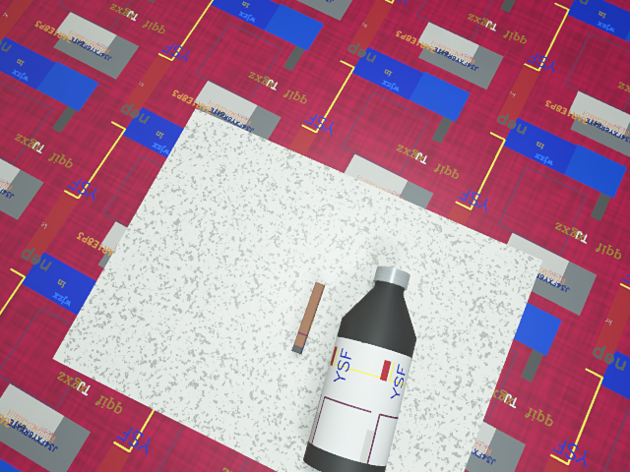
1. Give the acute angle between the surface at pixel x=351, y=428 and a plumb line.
around 84 degrees
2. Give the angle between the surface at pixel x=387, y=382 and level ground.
around 26 degrees
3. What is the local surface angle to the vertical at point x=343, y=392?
around 59 degrees
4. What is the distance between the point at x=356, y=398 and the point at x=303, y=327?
around 0.084 meters
